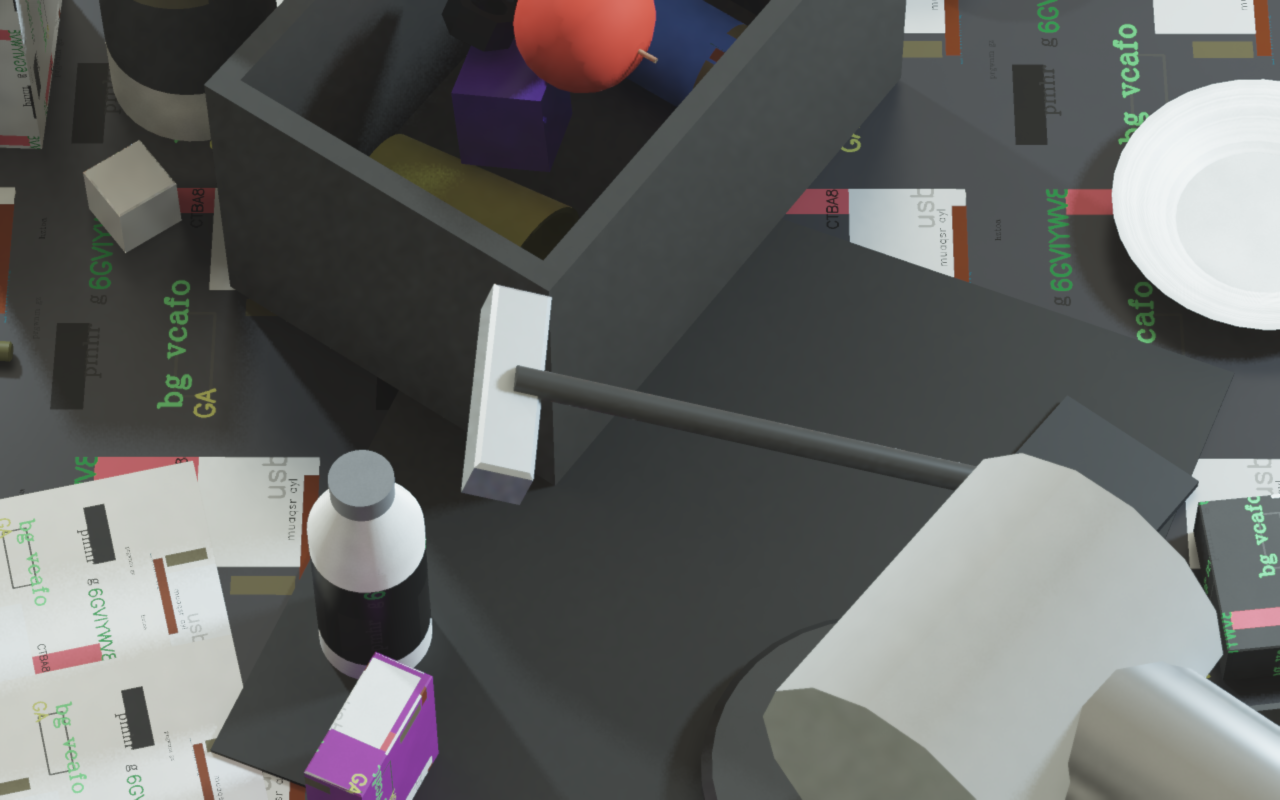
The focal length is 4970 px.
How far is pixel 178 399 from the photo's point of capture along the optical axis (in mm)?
2438

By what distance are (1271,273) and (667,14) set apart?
0.328m

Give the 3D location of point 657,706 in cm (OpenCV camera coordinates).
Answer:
(0.8, 14.5, 234.3)

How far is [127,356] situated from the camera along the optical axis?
245.2 cm

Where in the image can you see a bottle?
(369, 566)

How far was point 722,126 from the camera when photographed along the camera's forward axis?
234.9cm

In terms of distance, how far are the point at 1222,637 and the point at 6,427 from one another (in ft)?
1.965

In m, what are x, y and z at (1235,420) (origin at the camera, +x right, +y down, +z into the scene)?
(0.291, 0.010, 2.430)

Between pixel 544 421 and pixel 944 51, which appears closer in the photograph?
pixel 544 421

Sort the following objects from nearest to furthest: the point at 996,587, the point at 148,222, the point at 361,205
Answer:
the point at 996,587
the point at 361,205
the point at 148,222

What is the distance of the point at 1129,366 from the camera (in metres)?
2.444

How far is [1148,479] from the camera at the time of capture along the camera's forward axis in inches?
94.62

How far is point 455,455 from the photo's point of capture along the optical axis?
2417 mm

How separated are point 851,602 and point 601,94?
0.321m

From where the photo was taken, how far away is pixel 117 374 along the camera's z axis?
244.6cm

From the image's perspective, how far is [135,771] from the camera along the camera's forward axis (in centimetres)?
232.7

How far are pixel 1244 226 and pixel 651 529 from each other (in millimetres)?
345

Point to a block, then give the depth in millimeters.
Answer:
(132, 196), 2462 millimeters

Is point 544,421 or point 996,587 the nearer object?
point 996,587
